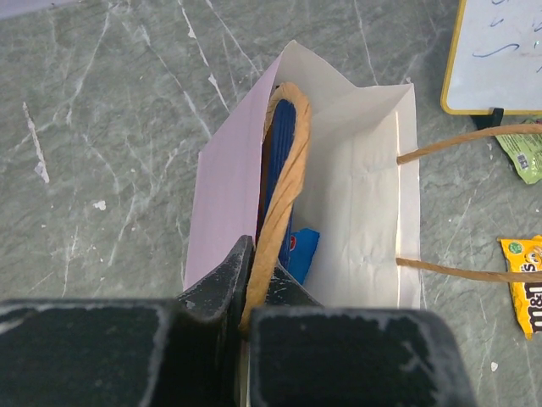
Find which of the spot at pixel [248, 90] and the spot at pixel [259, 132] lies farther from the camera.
the spot at pixel [248, 90]
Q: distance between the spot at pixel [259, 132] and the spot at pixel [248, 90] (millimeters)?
295 mm
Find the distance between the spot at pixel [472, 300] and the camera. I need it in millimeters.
410 mm
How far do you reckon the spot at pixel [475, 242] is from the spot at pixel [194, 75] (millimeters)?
424 mm
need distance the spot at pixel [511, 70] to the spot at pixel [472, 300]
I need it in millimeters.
300 mm
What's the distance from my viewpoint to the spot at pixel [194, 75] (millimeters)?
426 mm
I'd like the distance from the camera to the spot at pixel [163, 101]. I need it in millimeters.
413 mm
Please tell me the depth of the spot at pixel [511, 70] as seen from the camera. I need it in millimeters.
426 mm
